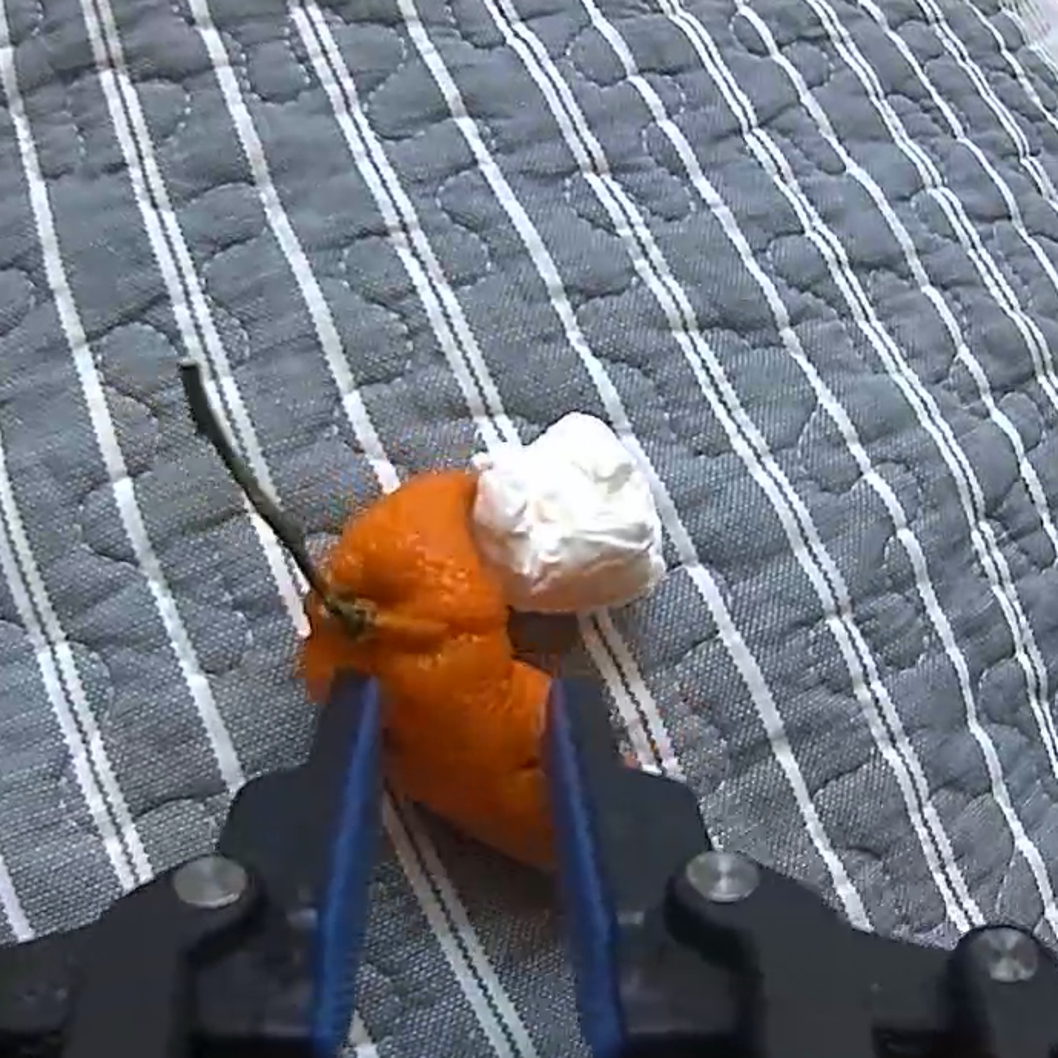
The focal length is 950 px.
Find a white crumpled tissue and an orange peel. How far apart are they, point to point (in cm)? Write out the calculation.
White crumpled tissue: at (573, 538), depth ≈ 13.9 cm
Orange peel: at (450, 684), depth ≈ 12.8 cm
Difference across the image ≈ 2.6 cm
Depth difference = 13.9 − 12.8 = 1.1 cm
Distance = √(difference across the image² + depth difference²) = √(2.6² + 1.1²) = 2.8 cm
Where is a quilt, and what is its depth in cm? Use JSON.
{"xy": [657, 115], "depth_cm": 19.3}
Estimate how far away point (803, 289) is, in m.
0.186
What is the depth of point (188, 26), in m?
0.179
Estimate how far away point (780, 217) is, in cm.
18.9
